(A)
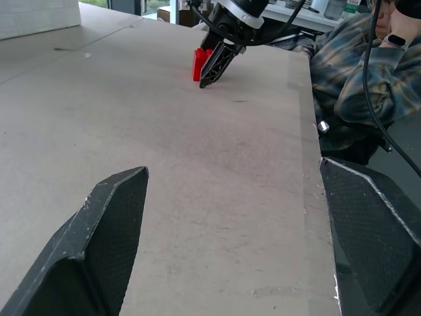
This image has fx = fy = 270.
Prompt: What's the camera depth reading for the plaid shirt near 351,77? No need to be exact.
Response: Approx. 709 mm

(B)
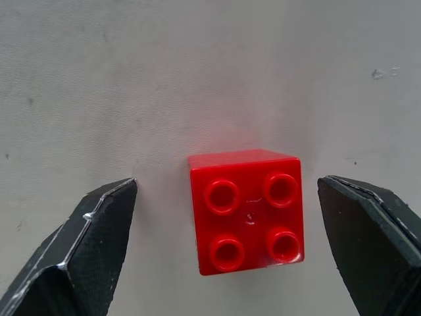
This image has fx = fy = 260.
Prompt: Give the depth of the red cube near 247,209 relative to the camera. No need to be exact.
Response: Approx. 83 mm

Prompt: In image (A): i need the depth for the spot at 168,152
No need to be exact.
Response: Approx. 253 mm

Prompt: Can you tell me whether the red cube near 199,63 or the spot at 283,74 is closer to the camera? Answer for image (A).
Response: The red cube near 199,63

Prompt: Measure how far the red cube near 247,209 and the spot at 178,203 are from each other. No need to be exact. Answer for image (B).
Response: Approx. 33 mm

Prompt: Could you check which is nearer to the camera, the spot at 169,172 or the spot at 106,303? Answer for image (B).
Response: The spot at 106,303

